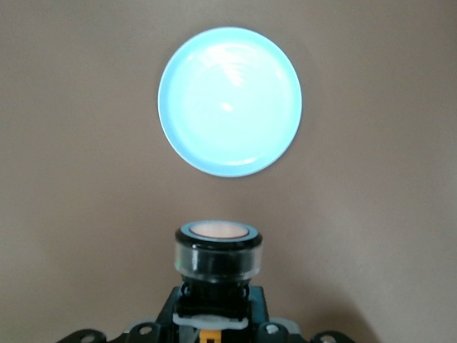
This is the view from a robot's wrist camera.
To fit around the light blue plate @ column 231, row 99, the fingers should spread 19 centimeters.
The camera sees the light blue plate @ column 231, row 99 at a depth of 43 centimeters.
